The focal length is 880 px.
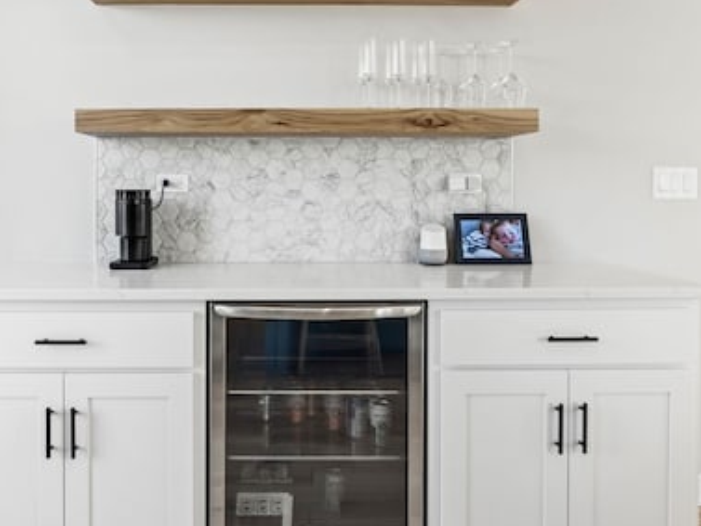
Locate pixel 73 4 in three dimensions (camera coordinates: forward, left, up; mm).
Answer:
(2984, 972, 907)

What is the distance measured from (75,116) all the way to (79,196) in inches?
14.6

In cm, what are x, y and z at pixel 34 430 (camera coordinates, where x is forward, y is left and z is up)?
(237, 86, -46)

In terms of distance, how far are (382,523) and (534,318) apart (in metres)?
0.71

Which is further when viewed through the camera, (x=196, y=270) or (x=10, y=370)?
(x=196, y=270)

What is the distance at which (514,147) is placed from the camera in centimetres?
317

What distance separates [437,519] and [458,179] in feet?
3.87

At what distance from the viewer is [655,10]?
3.20 metres

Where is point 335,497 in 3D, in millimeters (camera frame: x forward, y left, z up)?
(2507, 44, -654)

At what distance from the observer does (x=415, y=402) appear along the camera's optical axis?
248 centimetres

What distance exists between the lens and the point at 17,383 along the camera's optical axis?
92.8 inches

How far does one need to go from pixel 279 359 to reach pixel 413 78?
1.13 metres

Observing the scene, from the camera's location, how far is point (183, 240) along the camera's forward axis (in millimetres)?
3063

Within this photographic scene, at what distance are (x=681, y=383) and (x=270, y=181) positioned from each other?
145cm

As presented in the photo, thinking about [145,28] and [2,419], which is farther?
[145,28]

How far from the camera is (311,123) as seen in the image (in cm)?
276

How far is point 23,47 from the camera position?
298 cm

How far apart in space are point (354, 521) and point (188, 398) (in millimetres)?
582

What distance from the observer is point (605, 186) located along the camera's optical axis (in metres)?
3.22

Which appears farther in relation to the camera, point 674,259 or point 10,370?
point 674,259

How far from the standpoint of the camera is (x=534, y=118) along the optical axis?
2827mm
